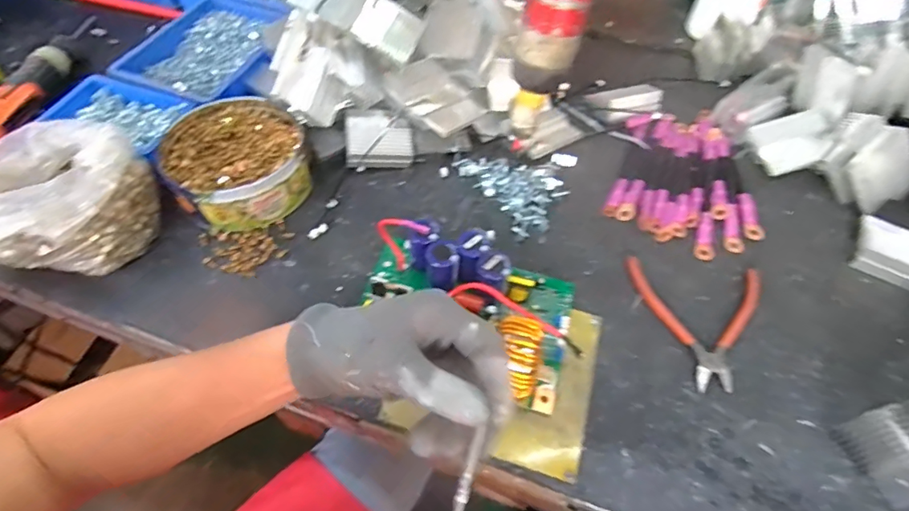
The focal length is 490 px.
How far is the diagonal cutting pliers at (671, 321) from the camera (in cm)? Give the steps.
Edges: (628, 256), (732, 392)
Physical size across the view ≈ 16.4 cm
Apparent size = sqrt((732 - 628)^2 + (392 - 256)^2) = 171 px
Depth = focal length * physical size / apparent size = 490 * 16.4 / 171 = 47.0 cm
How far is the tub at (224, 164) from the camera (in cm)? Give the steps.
Edges: (155, 163), (309, 163)
Physical size across the view ≈ 17.2 cm
Apparent size = 309 - 155 = 154 px
Depth = focal length * physical size / apparent size = 490 * 17.2 / 154 = 54.7 cm
